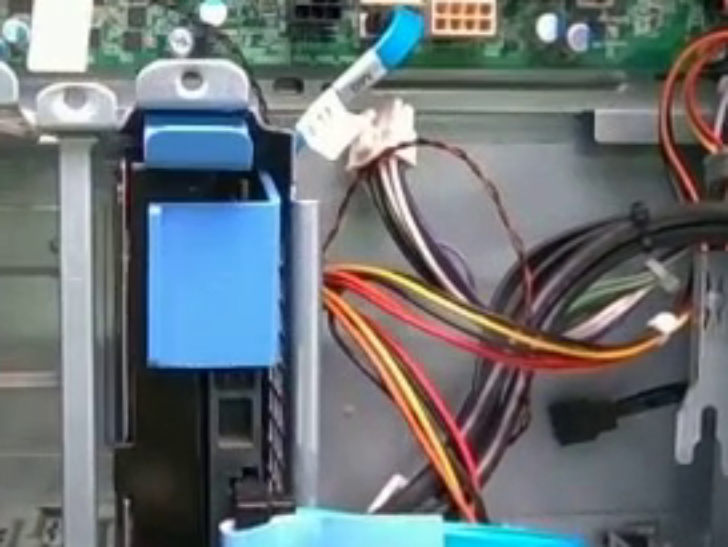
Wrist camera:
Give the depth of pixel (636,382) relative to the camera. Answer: 34.7 cm.
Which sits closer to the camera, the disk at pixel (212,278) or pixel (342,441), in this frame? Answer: The disk at pixel (212,278) is nearer the lens.
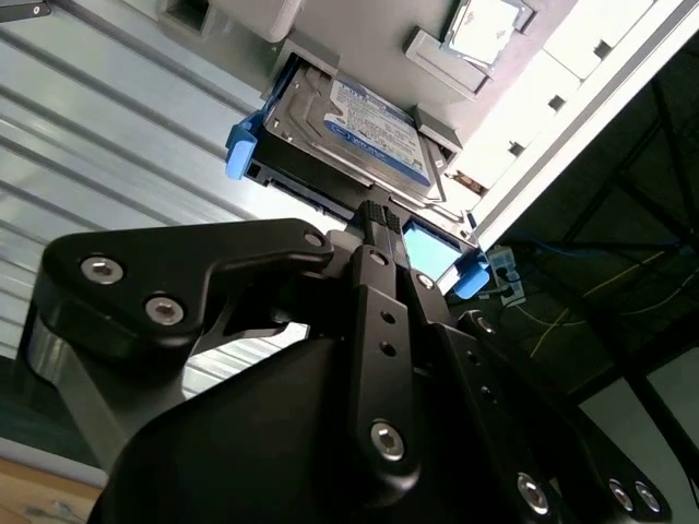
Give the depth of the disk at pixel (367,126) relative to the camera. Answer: 22.2 cm.
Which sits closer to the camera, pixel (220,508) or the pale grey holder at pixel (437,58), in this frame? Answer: Pixel (220,508) is nearer the lens.
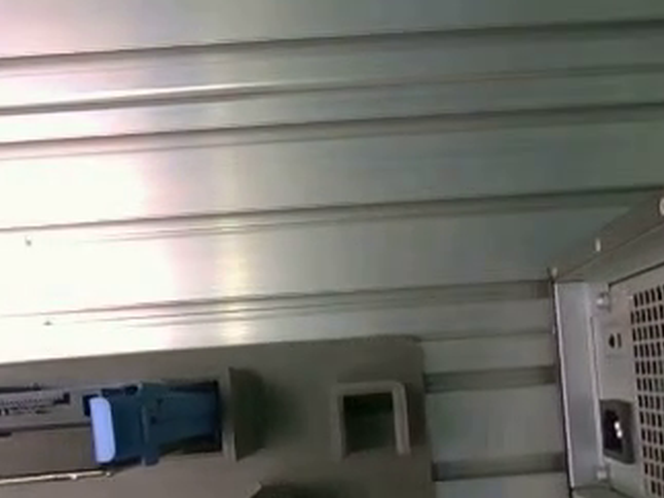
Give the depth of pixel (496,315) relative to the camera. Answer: 36.4 cm.
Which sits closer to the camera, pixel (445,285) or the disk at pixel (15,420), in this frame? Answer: The disk at pixel (15,420) is nearer the lens.
